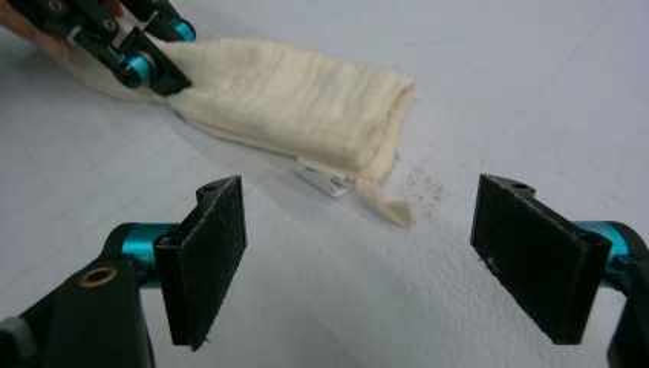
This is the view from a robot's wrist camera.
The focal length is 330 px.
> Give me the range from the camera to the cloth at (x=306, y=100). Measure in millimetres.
181 mm
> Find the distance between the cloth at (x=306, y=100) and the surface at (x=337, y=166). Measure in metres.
0.041 m
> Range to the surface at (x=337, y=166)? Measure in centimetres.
17.0 cm
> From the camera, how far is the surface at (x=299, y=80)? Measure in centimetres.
19.0 cm
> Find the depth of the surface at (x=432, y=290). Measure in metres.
0.137 m
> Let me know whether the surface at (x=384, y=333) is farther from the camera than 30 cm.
No
